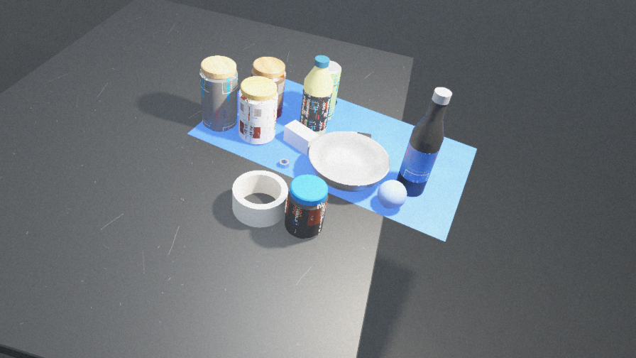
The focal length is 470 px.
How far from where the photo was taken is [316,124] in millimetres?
1033

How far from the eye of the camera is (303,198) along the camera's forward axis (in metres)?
0.770

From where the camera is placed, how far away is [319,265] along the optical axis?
801 mm

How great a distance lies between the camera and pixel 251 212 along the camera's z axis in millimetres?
820

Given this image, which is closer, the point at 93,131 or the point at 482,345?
the point at 93,131

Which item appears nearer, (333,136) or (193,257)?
(193,257)

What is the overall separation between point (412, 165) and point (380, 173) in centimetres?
7.8

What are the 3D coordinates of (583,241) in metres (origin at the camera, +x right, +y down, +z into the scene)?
(1.138, 0.266, 2.012)

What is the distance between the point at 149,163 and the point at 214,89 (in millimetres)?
196

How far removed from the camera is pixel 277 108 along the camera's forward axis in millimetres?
1059

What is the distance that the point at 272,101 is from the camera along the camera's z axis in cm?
94.8

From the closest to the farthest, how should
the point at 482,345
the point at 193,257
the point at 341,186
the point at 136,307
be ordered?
the point at 136,307 → the point at 193,257 → the point at 341,186 → the point at 482,345

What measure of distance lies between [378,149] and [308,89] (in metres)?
0.192

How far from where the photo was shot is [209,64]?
0.944 meters

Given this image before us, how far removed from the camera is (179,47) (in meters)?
1.268

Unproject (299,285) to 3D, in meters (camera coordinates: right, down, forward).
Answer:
(-0.031, 0.173, 0.767)

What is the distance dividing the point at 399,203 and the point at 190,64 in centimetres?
67.2
